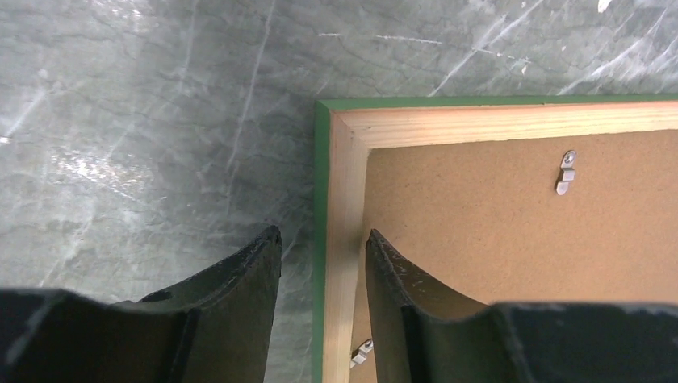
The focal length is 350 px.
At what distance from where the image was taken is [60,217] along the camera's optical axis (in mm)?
122

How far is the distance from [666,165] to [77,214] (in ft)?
0.998

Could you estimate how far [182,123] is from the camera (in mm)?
122

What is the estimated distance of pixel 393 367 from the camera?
75 mm

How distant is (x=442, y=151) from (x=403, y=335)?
102 millimetres

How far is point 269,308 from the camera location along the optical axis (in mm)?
122

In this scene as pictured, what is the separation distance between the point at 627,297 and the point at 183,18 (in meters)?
0.334

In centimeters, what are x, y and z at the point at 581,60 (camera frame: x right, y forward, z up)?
(11.8, 16.8, 6.4)

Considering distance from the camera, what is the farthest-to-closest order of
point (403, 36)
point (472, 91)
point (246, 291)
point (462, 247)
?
point (462, 247)
point (472, 91)
point (403, 36)
point (246, 291)

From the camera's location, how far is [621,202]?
20.9 centimetres

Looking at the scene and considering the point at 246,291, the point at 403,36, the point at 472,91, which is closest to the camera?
the point at 246,291

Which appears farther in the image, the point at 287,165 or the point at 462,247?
the point at 462,247

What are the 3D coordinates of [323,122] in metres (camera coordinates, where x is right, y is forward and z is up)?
(-0.006, 0.126, 0.025)

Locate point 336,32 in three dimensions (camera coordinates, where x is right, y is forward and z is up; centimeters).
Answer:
(-0.1, 12.6, 5.8)

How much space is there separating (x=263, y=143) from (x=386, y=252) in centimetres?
6.3

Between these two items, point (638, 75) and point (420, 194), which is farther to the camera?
point (638, 75)

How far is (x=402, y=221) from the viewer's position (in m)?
0.159

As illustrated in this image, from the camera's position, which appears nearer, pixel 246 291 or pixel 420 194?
pixel 246 291

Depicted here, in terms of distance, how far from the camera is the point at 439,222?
0.167 meters

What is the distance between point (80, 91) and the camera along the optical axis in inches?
4.28

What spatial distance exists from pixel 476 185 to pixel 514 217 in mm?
36

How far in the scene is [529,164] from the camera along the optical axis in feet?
0.558

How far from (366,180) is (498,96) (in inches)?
2.94
